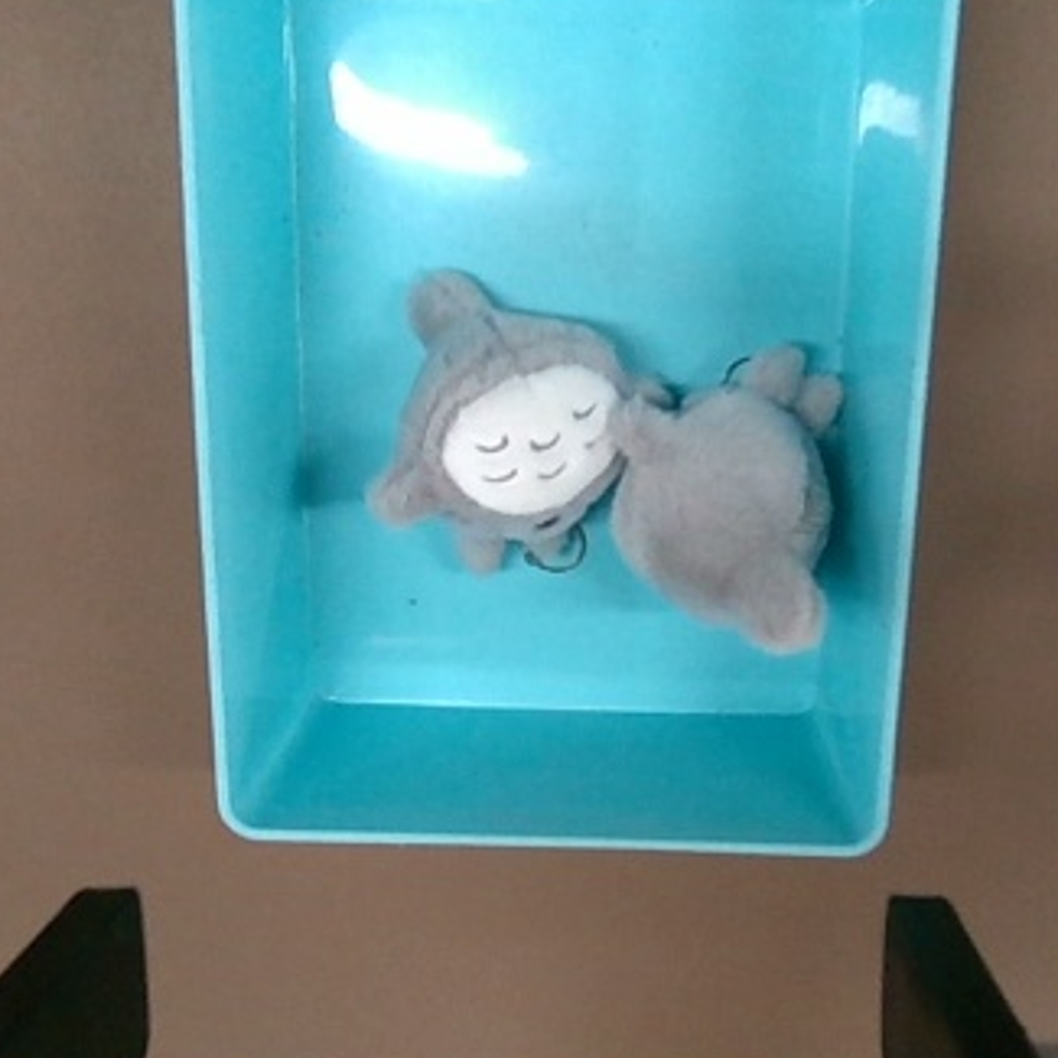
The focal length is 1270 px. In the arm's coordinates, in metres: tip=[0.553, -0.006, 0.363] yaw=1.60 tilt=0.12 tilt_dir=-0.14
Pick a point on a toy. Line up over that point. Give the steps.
Toy: pixel (597, 480)
Where the gripper would land: (581, 487)
Error right in the picture ≈ 0.005 m
Error up in the picture ≈ 0.001 m
Picture right, in the arm's axes = (cos(yaw), sin(yaw)) = (cos(1.60), sin(1.60)) = (-0.029, 1.000)
Picture up, in the arm's axes = (-sin(yaw), cos(yaw)) = (-1.000, -0.029)
Move = error right * picture right + error up * picture up = 0.005 * (-0.029, 1.000) + 0.001 * (-1.000, -0.029) = (-0.001, 0.005) m
New position = tip + move = (0.553, -0.006) + (-0.001, 0.005) = (0.552, -0.001) m
Distance to move = sqrt((-0.001)^2 + 0.005^2) = 0.005 m
Already lined up (within 0.02 m)? 0.005 < 0.02, so yes
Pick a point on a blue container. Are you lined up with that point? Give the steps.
Blue container: pixel (213, 353)
Where the gripper would land: (581, 487)
Error right in the picture ≈ -0.122 m
Error up in the picture ≈ 0.056 m
Picture right, in the arm's axes = (cos(yaw), sin(yaw)) = (cos(1.60), sin(1.60)) = (-0.029, 1.000)
Picture up, in the arm's axes = (-sin(yaw), cos(yaw)) = (-1.000, -0.029)
Move = error right * picture right + error up * picture up = -0.122 * (-0.029, 1.000) + 0.056 * (-1.000, -0.029) = (-0.052, -0.124) m
New position = tip + move = (0.553, -0.006) + (-0.052, -0.124) = (0.501, -0.130) m
Distance to move = sqrt((-0.052)^2 + (-0.124)^2) = 0.134 m
Lined up (within 0.02 m)? 0.134 >= 0.02, so no
